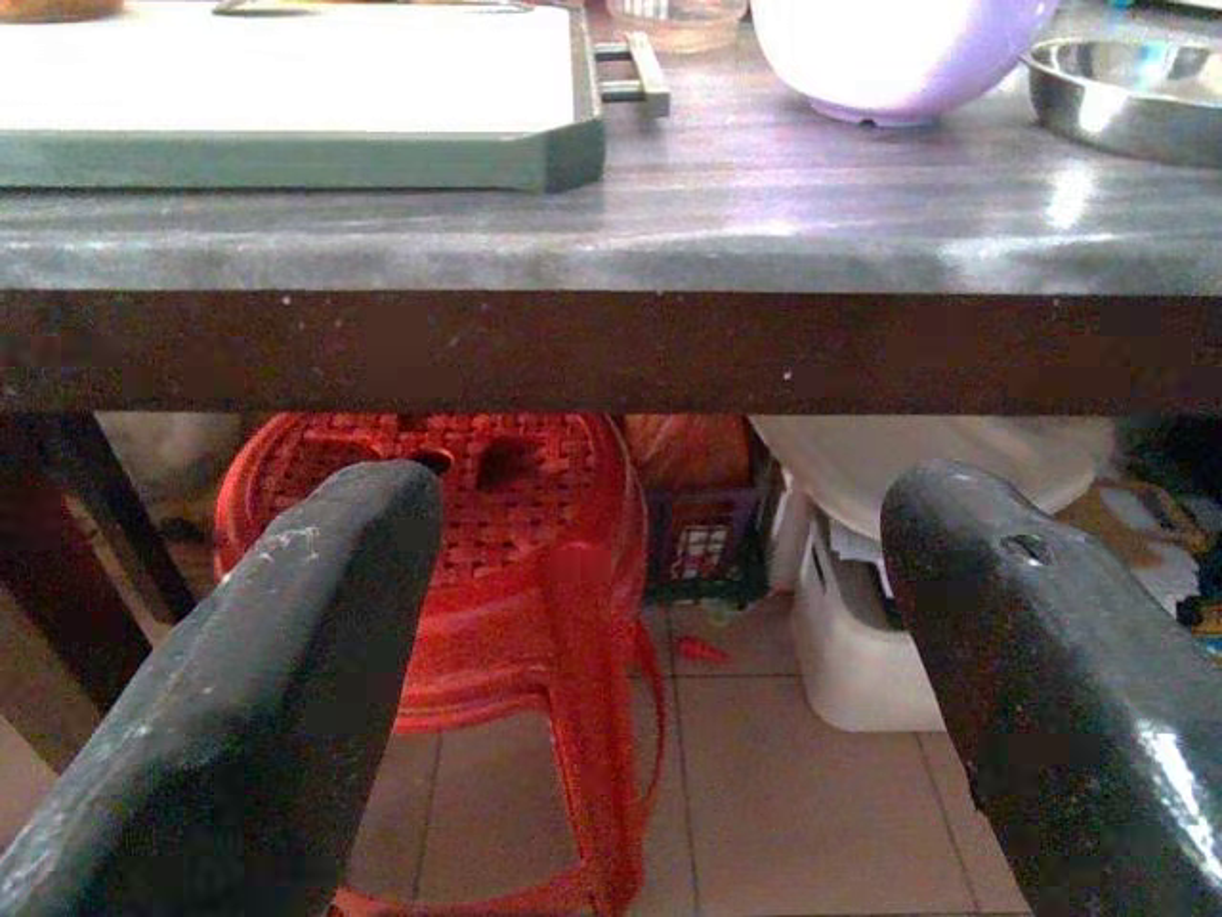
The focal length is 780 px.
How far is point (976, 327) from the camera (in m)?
0.282
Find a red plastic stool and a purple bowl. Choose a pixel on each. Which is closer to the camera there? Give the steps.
Red plastic stool: at (527, 619), depth ≈ 49.4 cm
Purple bowl: at (884, 62), depth ≈ 32.8 cm
Comparison: 32.8 < 49.4
Answer: purple bowl
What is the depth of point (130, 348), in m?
0.283
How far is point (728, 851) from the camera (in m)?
0.819
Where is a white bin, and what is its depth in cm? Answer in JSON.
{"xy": [863, 673], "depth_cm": 84.7}
